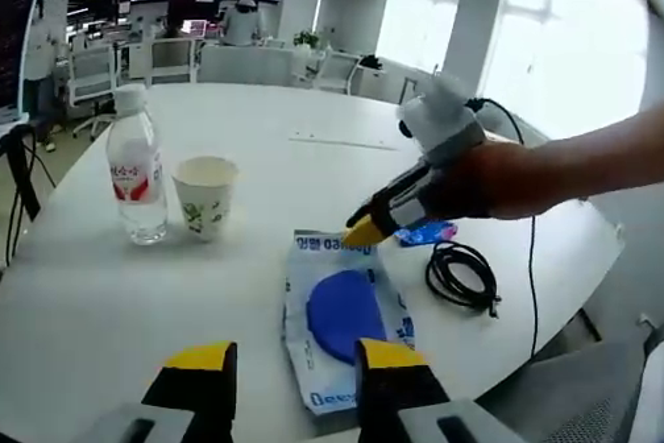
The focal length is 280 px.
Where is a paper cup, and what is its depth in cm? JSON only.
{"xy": [199, 197], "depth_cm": 27.0}
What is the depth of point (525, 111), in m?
1.917
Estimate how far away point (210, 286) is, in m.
0.266
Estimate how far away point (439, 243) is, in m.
0.377
